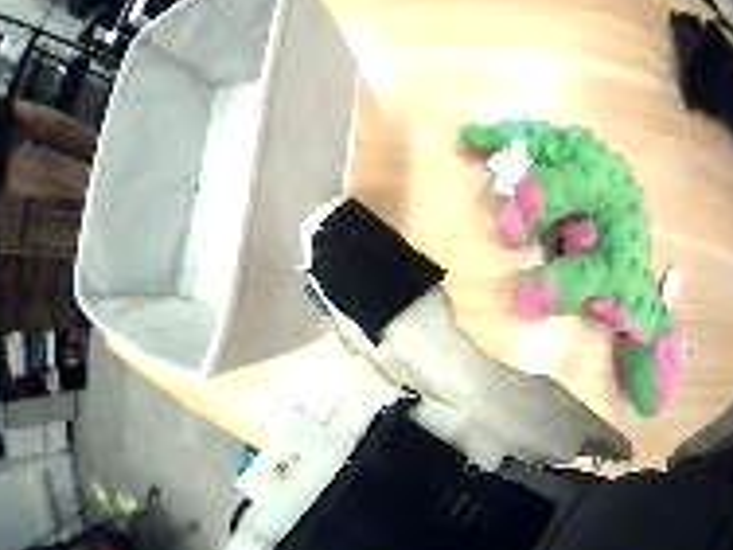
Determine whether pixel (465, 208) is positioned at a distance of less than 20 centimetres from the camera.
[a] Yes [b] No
b
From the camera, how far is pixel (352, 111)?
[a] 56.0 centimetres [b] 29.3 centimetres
b
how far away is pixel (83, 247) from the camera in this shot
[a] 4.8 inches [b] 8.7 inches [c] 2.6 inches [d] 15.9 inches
b
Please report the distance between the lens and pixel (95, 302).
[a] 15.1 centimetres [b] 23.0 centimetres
b
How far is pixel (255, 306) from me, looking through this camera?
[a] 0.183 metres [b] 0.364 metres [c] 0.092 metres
a
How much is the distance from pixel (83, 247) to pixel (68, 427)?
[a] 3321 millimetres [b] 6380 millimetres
a
